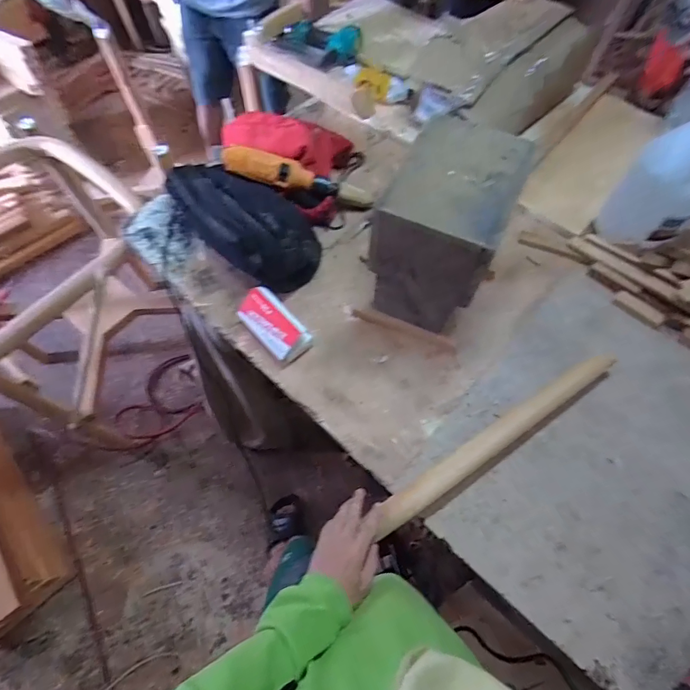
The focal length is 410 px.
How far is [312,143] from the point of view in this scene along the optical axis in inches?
35.32

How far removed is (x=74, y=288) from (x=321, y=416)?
64.1 cm

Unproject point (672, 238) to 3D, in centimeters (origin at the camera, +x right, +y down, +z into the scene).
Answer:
(58.0, -18.9, 73.2)

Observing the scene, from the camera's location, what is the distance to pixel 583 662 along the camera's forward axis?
554 millimetres

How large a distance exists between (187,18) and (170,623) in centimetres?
195.3

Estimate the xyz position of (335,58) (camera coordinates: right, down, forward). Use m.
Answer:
(-0.024, -0.759, 1.095)

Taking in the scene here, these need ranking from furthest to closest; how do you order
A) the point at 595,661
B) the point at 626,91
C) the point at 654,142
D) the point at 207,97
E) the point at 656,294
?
the point at 207,97
the point at 626,91
the point at 654,142
the point at 656,294
the point at 595,661

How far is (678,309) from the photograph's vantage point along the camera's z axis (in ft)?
2.44

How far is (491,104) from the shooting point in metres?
0.96

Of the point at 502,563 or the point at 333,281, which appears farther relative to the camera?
the point at 333,281

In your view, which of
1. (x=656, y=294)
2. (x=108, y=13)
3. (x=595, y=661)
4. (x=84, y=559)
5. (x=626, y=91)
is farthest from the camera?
(x=108, y=13)

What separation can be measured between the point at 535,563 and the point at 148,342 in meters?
1.48

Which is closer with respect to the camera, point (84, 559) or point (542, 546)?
point (542, 546)

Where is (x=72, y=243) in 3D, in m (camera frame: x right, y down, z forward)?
(-1.219, -0.454, 1.846)

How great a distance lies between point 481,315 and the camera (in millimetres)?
771

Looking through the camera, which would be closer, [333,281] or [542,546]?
[542,546]

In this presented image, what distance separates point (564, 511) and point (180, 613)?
1.13 metres

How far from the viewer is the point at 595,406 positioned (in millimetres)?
712

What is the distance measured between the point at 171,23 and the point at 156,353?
4.692ft

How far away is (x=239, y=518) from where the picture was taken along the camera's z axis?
1371 millimetres

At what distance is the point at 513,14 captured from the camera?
1.00 m

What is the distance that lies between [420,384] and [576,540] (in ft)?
1.08

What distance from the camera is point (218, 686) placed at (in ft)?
1.20
